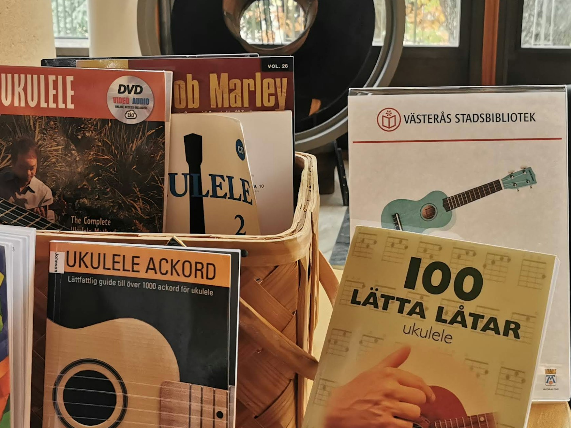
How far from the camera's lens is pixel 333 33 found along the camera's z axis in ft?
9.31

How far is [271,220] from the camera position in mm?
985

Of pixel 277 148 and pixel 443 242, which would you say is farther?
pixel 277 148

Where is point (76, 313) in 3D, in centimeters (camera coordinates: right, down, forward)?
(-17, 8, 70)

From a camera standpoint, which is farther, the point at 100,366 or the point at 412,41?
the point at 412,41

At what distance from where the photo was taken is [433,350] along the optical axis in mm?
734

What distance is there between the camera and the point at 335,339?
763 millimetres

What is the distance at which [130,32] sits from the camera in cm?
314

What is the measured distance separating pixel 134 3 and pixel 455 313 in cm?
264

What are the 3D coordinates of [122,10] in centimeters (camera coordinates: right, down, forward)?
(-58, -73, 311)

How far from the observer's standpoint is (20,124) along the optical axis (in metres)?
0.90

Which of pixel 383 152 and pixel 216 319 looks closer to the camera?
pixel 216 319

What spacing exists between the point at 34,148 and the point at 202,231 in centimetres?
19

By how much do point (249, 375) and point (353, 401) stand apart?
0.35ft

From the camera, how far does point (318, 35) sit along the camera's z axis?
9.33 ft

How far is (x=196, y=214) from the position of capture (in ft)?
3.00

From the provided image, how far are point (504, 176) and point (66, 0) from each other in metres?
4.14

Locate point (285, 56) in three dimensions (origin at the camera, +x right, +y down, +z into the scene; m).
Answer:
(0.00, -0.18, 0.98)

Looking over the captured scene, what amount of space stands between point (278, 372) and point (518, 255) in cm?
24

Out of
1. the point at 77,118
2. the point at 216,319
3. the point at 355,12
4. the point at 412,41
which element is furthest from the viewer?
the point at 412,41

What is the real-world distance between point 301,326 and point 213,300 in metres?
0.14

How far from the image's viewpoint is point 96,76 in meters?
0.87

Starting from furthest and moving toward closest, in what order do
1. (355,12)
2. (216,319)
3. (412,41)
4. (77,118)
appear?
(412,41)
(355,12)
(77,118)
(216,319)
